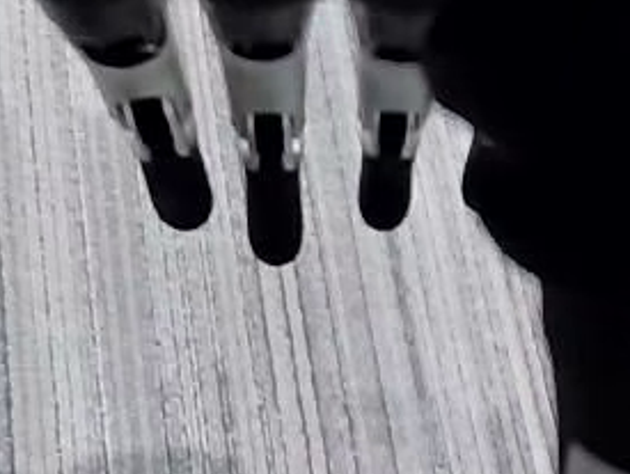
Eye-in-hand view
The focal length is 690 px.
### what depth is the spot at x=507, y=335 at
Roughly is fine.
approx. 48 cm

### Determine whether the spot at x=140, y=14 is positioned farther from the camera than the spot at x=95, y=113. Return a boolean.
false

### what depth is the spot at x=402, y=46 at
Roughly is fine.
approx. 12 cm

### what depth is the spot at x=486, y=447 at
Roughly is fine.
approx. 43 cm

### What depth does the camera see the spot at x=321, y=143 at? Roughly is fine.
approx. 50 cm

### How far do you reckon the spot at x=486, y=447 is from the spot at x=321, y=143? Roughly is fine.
approx. 24 cm

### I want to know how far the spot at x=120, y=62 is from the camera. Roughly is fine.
approx. 13 cm

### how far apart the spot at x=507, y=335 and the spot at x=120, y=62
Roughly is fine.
approx. 39 cm

